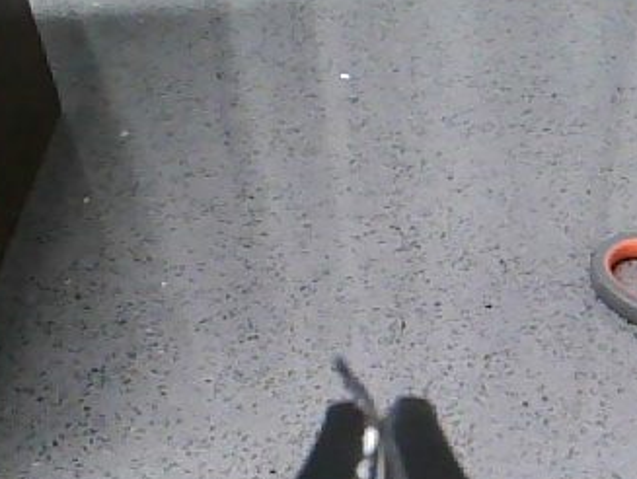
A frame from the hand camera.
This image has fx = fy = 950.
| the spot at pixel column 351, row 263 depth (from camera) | 41cm. |
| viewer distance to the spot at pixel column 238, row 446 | 34cm. |
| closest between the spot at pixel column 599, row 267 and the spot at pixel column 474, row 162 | The spot at pixel column 599, row 267. |
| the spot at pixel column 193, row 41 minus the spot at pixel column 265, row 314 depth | 16cm. |
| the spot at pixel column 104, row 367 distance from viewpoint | 38cm. |
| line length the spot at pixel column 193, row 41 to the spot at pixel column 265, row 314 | 22cm. |
